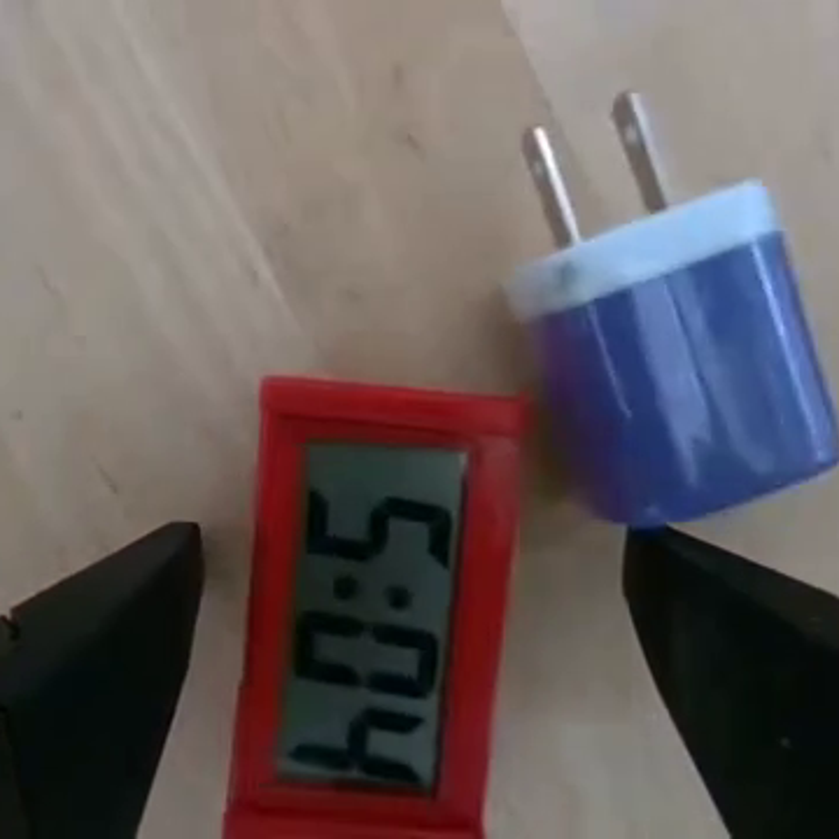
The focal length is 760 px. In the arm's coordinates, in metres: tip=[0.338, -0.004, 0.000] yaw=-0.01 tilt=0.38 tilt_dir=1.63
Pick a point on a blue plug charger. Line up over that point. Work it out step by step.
Blue plug charger: at (672, 350)
Going straight down, the gripper lands at: (410, 548)
Offset right in the image ~ 0.029 m
Offset up in the image ~ 0.026 m
Image right, in the arm's axes = (cos(yaw), sin(yaw)) = (cos(-0.01), sin(-0.01)) = (1.000, -0.010)
Image up, in the arm's axes = (-sin(yaw), cos(yaw)) = (0.010, 1.000)
Move = offset right * image right + offset up * image up = 0.029 * (1.000, -0.010) + 0.026 * (0.010, 1.000) = (0.029, 0.026) m
New position = tip + move = (0.338, -0.004) + (0.029, 0.026) = (0.367, 0.022) m
Length of the move = sqrt(0.029**2 + 0.026**2) = 0.039 m
Lined up before moving (within 0.02 m)? 0.039 >= 0.02, so no
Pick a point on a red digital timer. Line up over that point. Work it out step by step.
Red digital timer: at (369, 630)
Going straight down, the gripper lands at: (410, 548)
Offset right in the image ~ -0.006 m
Offset up in the image ~ -0.010 m
Image right, in the arm's axes = (cos(yaw), sin(yaw)) = (cos(-0.01), sin(-0.01)) = (1.000, -0.010)
Image up, in the arm's axes = (-sin(yaw), cos(yaw)) = (0.010, 1.000)
Move = offset right * image right + offset up * image up = -0.006 * (1.000, -0.010) + (-0.010) * (0.010, 1.000) = (-0.006, -0.010) m
New position = tip + move = (0.338, -0.004) + (-0.006, -0.010) = (0.332, -0.014) m
Length of the move = sqrt((-0.006)**2 + (-0.010)**2) = 0.012 m
Lined up before moving (within 0.02 m)? 0.012 < 0.02, so yes
